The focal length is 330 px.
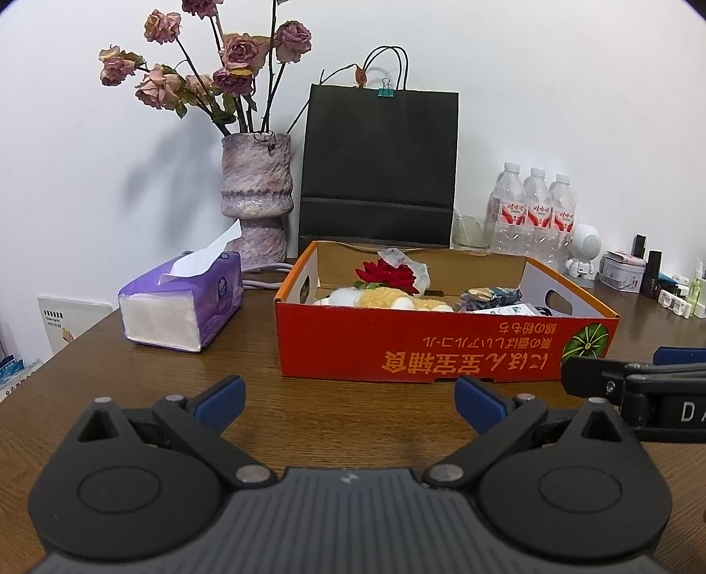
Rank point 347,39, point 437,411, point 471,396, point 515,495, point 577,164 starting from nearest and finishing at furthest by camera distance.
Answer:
point 515,495
point 471,396
point 437,411
point 347,39
point 577,164

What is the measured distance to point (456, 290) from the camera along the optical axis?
481 millimetres

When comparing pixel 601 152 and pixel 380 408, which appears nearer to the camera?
pixel 380 408

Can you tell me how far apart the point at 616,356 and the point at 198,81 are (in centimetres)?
75.3

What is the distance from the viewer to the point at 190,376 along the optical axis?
0.876 ft

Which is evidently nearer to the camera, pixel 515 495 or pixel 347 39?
pixel 515 495

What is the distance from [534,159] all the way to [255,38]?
0.582 meters

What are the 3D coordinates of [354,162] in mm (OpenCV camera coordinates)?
(6, -219, 511)

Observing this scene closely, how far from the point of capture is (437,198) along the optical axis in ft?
1.683

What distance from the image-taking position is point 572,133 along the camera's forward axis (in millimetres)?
547

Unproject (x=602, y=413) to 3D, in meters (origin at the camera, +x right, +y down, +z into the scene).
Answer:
(0.076, 0.035, 0.074)

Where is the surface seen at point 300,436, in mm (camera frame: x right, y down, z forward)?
(-36, 97, 215)

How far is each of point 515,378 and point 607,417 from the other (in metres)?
0.220

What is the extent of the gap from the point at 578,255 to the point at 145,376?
78.1 cm

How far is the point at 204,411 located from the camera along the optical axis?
0.335 feet

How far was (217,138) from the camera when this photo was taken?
0.602 m

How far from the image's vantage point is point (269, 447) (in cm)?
20.2

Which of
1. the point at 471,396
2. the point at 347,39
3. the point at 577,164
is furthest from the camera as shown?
the point at 577,164

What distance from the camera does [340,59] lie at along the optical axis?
1.752ft

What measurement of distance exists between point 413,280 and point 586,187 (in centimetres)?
60.7

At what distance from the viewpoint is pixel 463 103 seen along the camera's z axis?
554 millimetres

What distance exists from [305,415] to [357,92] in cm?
49.8

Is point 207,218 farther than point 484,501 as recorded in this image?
Yes
